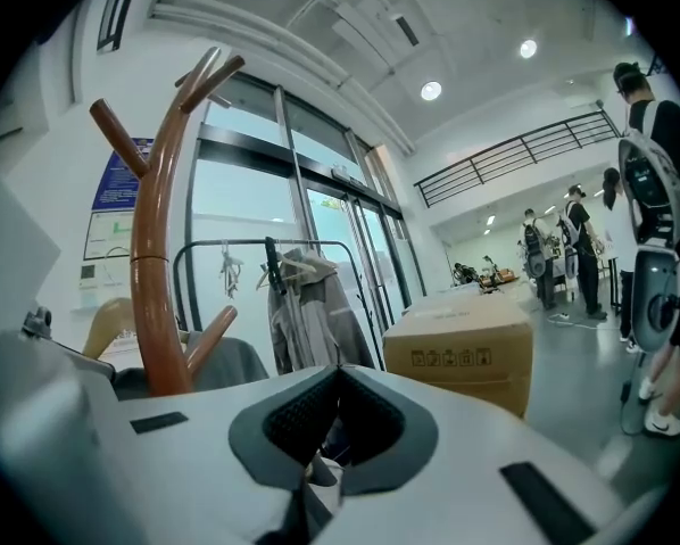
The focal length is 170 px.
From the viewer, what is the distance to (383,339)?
0.445m

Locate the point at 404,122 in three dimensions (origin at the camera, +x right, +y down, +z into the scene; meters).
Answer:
(1.659, -3.936, 3.494)

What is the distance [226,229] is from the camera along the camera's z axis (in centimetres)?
104.5

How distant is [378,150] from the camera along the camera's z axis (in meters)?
3.728

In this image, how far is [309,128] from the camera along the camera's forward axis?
2.291 metres

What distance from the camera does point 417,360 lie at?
14.69 inches

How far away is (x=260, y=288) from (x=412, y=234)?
3301mm

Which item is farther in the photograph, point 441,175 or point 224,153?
point 441,175

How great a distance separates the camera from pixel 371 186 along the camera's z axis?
2.944m

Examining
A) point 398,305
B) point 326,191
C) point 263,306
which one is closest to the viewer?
point 263,306

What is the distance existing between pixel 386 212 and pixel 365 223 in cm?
98.4

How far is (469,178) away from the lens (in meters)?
3.463

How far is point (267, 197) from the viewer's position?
4.538 ft

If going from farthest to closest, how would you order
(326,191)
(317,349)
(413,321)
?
(326,191) → (317,349) → (413,321)

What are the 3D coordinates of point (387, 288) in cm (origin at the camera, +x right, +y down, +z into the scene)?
(64.4, 21.7, 227.9)

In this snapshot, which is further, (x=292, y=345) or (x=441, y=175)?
(x=441, y=175)

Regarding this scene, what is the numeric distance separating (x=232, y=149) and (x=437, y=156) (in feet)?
16.300

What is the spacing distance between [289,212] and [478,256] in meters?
5.110

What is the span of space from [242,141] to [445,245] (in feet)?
17.481

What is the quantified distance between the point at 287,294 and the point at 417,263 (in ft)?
10.537

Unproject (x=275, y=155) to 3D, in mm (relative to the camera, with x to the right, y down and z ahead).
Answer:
(-606, -1108, 1388)

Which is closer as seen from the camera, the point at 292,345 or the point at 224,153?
the point at 292,345

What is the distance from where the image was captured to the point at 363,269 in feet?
6.540
